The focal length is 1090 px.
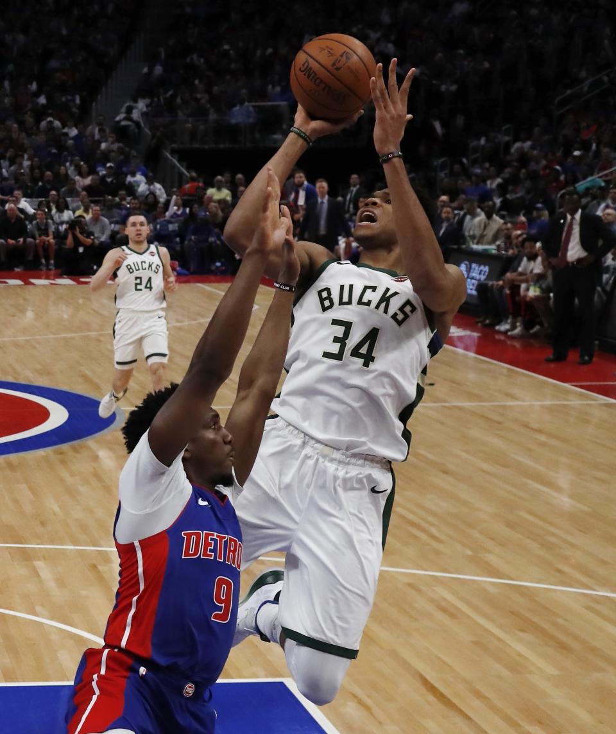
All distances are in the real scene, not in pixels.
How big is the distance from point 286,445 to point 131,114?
896 inches

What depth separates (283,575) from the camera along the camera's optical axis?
15.2ft

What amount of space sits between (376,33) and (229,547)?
2668 cm

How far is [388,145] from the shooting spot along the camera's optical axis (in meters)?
4.04

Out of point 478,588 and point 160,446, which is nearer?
point 160,446

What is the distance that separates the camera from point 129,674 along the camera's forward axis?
310 cm

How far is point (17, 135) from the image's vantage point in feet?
78.5

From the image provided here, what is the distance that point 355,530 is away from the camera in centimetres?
424

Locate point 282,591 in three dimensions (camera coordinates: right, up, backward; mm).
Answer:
(-104, -900, -4367)

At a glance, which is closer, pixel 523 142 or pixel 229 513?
pixel 229 513

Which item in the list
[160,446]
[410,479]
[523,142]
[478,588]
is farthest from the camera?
[523,142]

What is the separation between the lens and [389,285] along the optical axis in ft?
14.4

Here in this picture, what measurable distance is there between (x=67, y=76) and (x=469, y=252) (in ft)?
47.8

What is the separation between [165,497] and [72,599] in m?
3.03

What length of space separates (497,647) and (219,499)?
8.47 ft

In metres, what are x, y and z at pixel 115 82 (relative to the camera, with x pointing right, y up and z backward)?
(-5.01, 7.39, -28.34)

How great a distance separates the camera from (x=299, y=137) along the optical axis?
404 cm

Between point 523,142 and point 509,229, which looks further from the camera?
point 523,142

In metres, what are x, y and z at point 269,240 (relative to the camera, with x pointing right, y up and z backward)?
(-0.10, 0.34, -2.96)

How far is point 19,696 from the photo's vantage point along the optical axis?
185 inches

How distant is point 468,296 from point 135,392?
779 cm

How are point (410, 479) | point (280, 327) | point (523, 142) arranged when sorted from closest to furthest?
point (280, 327), point (410, 479), point (523, 142)

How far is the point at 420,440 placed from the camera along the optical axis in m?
9.63
